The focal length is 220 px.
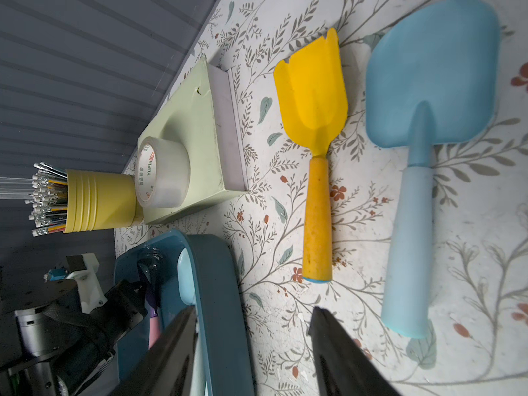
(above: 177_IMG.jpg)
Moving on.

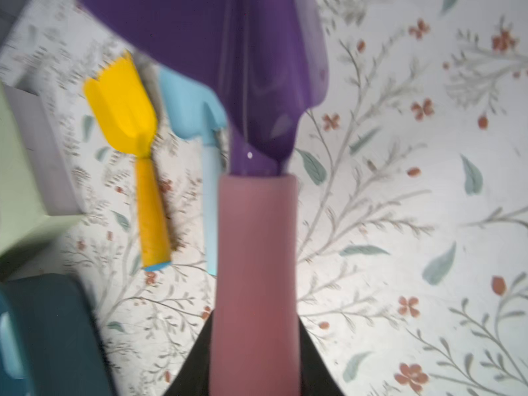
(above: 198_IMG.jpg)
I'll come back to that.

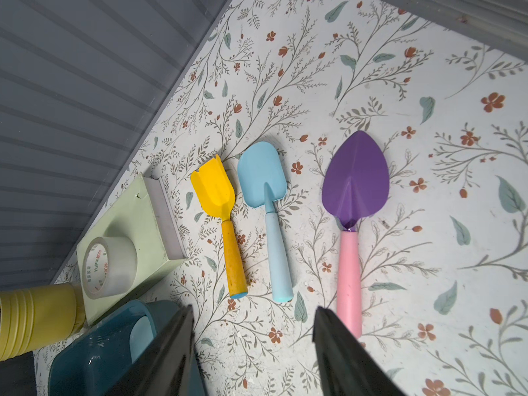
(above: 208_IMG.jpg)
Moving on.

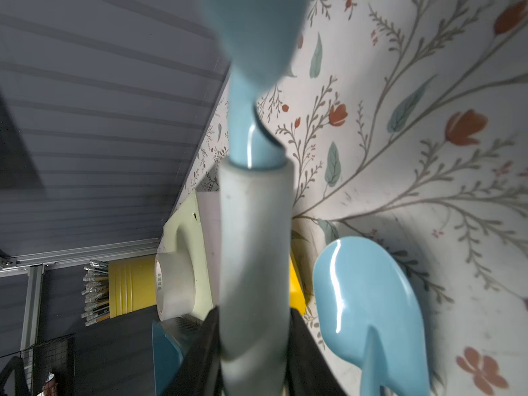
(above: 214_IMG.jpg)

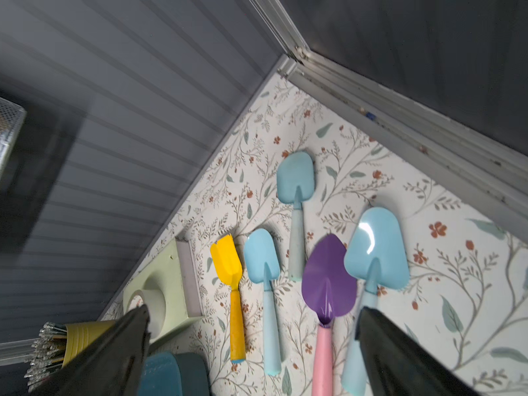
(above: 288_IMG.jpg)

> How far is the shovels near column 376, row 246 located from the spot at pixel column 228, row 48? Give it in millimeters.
That's roughly 464 mm.
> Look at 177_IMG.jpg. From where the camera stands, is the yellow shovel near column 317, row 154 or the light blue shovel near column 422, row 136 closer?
Closer: the light blue shovel
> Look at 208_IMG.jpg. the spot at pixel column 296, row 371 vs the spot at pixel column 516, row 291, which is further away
My answer is the spot at pixel column 296, row 371.
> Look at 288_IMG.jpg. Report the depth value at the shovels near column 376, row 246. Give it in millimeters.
Roughly 293 mm.
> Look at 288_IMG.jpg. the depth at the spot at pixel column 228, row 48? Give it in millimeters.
Depth: 476 mm.
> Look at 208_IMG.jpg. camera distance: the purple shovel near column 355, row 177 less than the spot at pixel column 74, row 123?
yes
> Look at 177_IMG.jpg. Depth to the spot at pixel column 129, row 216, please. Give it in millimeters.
Its depth is about 451 mm.
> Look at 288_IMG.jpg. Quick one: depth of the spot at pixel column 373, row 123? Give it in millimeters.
Approximately 351 mm.
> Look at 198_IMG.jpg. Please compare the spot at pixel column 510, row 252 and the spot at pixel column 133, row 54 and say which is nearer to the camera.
The spot at pixel column 510, row 252, it seems.
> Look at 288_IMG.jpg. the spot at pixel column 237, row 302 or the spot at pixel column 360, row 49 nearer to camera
The spot at pixel column 360, row 49 is closer to the camera.
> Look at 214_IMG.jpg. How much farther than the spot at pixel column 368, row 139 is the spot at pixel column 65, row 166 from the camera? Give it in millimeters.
That's about 293 mm.
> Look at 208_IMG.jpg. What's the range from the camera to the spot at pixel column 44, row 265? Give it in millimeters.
633 mm or so.
